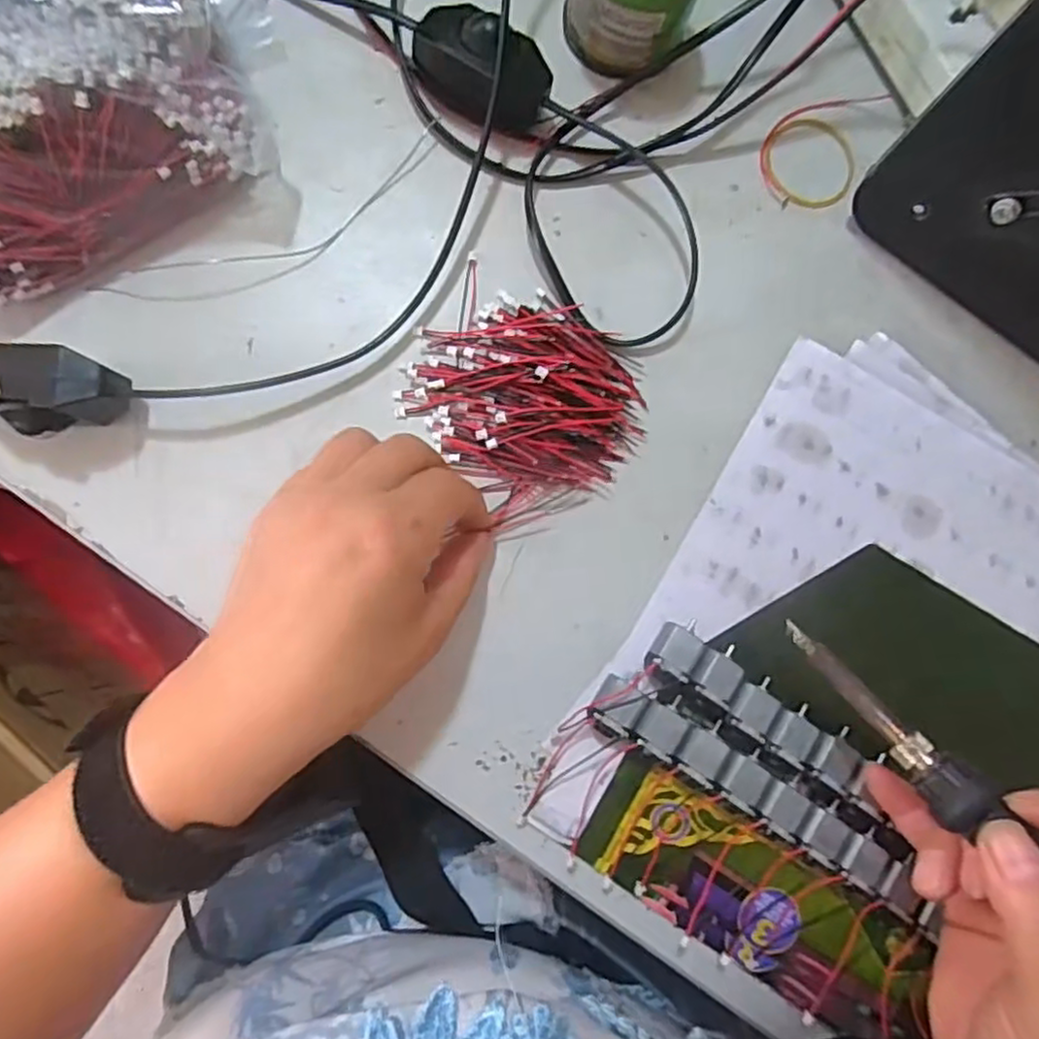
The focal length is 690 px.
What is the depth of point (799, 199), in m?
0.33
